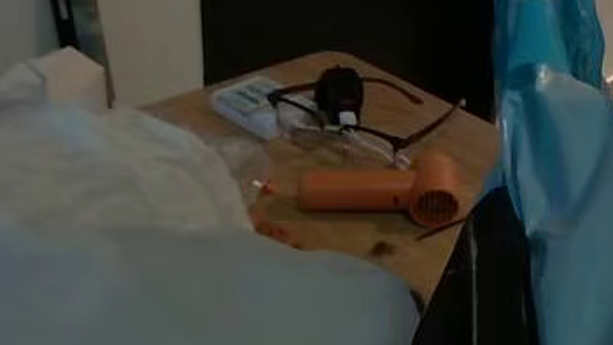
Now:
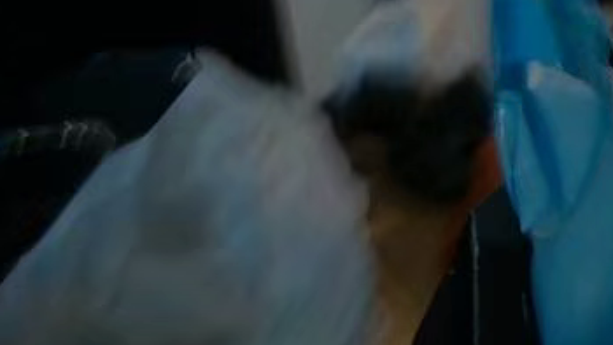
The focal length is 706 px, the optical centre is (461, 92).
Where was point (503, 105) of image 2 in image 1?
on the gripper
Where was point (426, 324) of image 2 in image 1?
on the gripper
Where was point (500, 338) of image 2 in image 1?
on the gripper
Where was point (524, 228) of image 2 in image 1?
on the gripper
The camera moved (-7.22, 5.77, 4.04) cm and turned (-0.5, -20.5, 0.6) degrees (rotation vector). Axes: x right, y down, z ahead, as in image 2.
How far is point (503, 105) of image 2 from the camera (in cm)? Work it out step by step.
Same point in image 1: it moves with the camera, so can't triangulate
Depth by eye ≈ 8.6 cm
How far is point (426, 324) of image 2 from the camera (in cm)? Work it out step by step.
Same point in image 1: it moves with the camera, so can't triangulate
Depth by eye ≈ 7.6 cm
